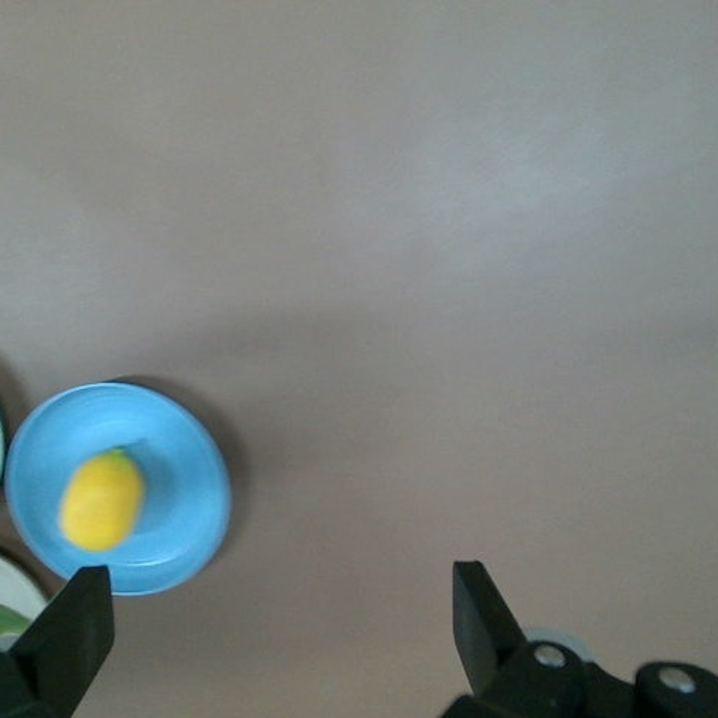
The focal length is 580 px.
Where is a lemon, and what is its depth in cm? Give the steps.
Pixel: (100, 507)
Edge pixels: (84, 547), (122, 451)
Size in the image = sqrt((122 - 84)**2 + (547 - 451)**2) = 103 px
Physical size ~ 8.2 cm
Distance = focal length * physical size / size in the image = 580 * 8.2 / 103 = 46.2 cm
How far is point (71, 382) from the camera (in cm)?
51.4
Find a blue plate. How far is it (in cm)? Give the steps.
Pixel: (90, 419)
Edge pixels: (9, 451), (227, 522)
Size in the image = sqrt((227 - 9)**2 + (522 - 451)**2) = 229 px
Physical size ~ 19.9 cm
Distance = focal length * physical size / size in the image = 580 * 19.9 / 229 = 50.4 cm
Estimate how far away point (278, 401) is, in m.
0.502
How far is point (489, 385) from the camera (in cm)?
48.4
